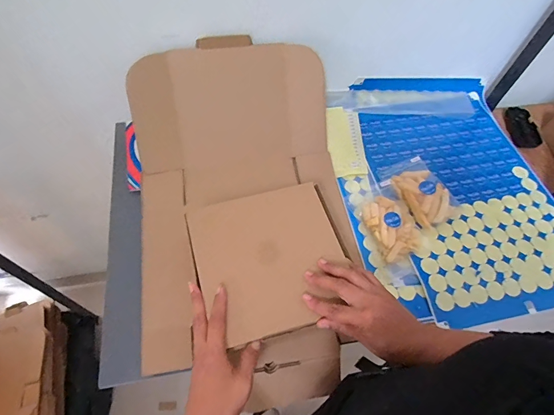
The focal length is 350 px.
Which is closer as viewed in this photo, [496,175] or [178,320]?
[178,320]

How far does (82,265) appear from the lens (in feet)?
4.12

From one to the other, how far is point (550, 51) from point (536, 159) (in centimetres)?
33.8

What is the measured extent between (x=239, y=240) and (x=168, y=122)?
265 mm

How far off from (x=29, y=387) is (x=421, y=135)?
114.0cm

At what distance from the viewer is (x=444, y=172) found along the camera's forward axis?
27.54 inches

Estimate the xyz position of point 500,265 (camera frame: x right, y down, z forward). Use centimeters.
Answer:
(37.5, 9.7, 59.1)

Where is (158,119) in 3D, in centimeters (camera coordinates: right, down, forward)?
(-20.7, -15.4, 60.5)

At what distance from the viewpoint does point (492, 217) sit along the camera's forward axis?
0.64m

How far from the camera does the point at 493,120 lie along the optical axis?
77.2cm

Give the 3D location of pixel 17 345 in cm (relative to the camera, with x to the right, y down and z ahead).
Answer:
(-75.8, 40.4, 99.3)

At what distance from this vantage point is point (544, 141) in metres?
0.78

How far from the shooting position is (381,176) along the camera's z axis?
0.67 meters

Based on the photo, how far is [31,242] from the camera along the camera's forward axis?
1.08 metres

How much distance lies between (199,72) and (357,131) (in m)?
0.34

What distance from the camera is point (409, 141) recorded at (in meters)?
0.73

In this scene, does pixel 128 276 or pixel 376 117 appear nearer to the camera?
pixel 128 276

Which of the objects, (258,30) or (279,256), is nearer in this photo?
(279,256)

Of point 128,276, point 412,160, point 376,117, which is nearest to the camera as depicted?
point 128,276

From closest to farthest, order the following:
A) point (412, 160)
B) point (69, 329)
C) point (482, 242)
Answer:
1. point (482, 242)
2. point (412, 160)
3. point (69, 329)

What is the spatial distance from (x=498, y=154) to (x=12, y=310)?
1.42 metres

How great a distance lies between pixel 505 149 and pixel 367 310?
1.762ft

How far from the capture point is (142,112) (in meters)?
0.60
